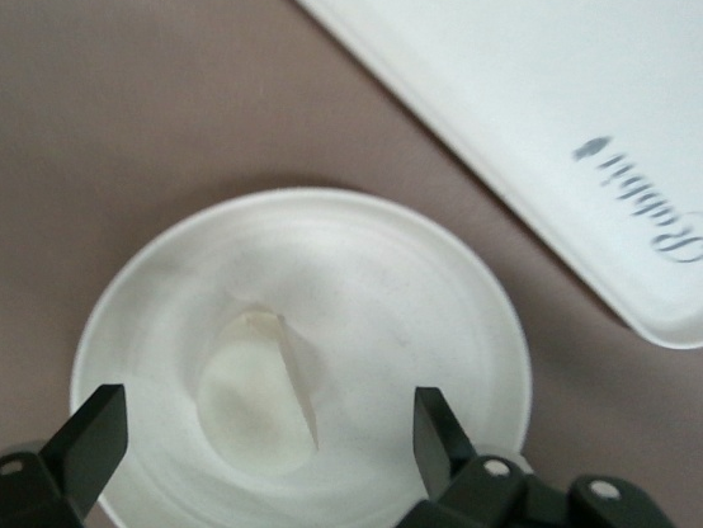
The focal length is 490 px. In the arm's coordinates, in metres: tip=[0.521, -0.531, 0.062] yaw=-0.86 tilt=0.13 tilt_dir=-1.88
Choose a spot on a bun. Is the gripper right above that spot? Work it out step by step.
Bun: at (259, 396)
Where the gripper would land: (269, 355)
Gap right in the picture ≈ -0.005 m
Gap up in the picture ≈ -0.015 m
Picture right, in the arm's axes = (cos(yaw), sin(yaw)) = (cos(-0.86), sin(-0.86)) = (0.652, -0.758)
Picture up, in the arm's axes = (-sin(yaw), cos(yaw)) = (0.758, 0.652)
Move = gap right × picture right + gap up × picture up = -0.005 × (0.652, -0.758) + (-0.015) × (0.758, 0.652) = (-0.015, -0.006) m
Target = tip + move = (0.521, -0.531) + (-0.015, -0.006) = (0.506, -0.537) m
Distance to move = √((-0.015)² + (-0.006)²) = 0.016 m
Lined up (within 0.02 m)? 0.016 < 0.02, so yes
